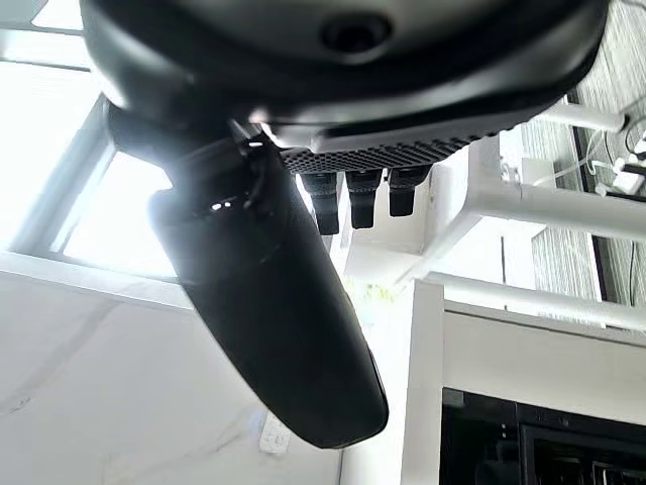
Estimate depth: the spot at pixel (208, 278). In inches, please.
Approx. 2.6 in.
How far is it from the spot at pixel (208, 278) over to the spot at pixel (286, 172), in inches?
Approx. 1.1 in.
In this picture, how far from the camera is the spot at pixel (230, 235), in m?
Approx. 0.063 m.
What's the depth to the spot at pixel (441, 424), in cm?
Approx. 33.4 cm.
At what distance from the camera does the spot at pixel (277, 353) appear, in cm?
Approx. 7.4 cm.
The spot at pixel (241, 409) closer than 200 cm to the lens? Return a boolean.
True
